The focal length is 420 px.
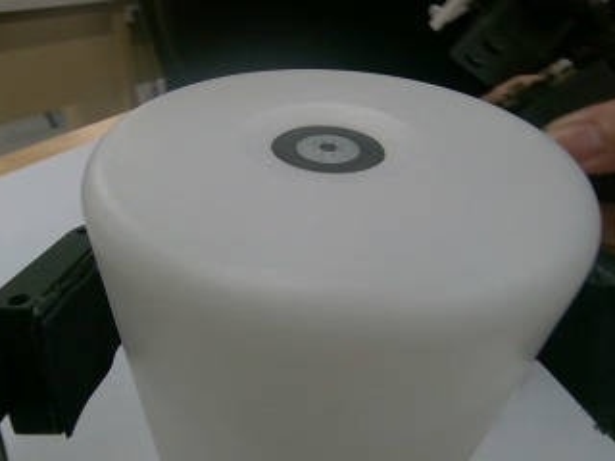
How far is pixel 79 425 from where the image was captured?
0.16m

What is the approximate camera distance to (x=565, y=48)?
0.17 meters

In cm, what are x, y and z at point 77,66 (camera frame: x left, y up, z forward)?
(92.2, 66.1, 158.8)

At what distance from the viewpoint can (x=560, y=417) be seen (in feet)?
0.60

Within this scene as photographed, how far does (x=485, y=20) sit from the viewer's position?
166 millimetres

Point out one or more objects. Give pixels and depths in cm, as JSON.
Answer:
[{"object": "cylinder", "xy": [323, 289], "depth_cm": 4.9}]

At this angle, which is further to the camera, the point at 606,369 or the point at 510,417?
the point at 510,417

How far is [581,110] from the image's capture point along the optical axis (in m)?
0.15

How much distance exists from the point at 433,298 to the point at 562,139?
4.88 inches

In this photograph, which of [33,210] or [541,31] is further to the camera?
[33,210]

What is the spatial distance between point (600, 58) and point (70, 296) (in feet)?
0.58

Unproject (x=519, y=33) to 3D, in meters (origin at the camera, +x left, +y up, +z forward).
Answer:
(-0.078, 0.073, 0.162)

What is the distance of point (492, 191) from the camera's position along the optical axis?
66 mm

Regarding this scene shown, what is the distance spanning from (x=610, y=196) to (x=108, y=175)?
17.6 centimetres

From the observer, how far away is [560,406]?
188 mm

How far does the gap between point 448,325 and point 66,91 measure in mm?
1906

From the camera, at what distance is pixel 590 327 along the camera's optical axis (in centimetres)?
7.6

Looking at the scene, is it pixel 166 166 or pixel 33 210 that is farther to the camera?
pixel 33 210
